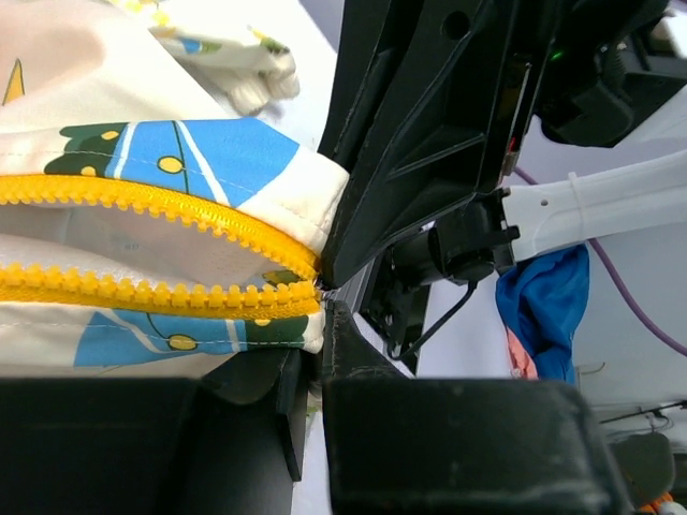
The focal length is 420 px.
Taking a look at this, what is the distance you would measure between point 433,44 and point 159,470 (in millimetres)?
122

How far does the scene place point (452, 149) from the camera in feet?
0.479

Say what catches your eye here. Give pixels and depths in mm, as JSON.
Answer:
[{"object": "blue cloth", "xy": [542, 300], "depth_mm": 756}]

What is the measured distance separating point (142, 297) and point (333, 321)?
4.9 centimetres

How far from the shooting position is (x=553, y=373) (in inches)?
29.27

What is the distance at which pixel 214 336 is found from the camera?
9.5cm

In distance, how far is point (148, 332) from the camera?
0.095m

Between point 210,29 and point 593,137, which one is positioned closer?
point 593,137

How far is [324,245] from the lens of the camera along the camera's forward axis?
11.9 centimetres

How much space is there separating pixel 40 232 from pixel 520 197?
0.403 metres

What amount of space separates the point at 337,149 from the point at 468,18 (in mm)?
51

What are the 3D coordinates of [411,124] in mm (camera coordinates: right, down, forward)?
(23, -41, 126)

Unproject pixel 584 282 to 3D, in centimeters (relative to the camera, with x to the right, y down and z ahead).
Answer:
(50.0, 4.2, 83.9)

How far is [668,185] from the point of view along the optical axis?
36.1cm

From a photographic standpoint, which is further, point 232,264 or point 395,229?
point 395,229

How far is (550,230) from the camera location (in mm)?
399

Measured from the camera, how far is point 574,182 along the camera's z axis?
39.4 centimetres

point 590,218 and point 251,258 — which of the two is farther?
point 590,218
